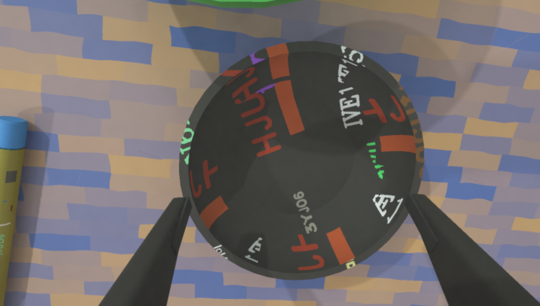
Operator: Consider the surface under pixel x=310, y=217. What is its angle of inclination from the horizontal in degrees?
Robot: 38°
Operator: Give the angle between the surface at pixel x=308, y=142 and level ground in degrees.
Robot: 0°
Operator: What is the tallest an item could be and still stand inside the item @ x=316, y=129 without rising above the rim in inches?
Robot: 1.1 inches
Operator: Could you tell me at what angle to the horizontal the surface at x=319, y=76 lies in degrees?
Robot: 47°
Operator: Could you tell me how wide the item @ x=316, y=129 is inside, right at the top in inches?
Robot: 4.3 inches
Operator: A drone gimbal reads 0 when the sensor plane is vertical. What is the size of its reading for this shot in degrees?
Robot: 76°
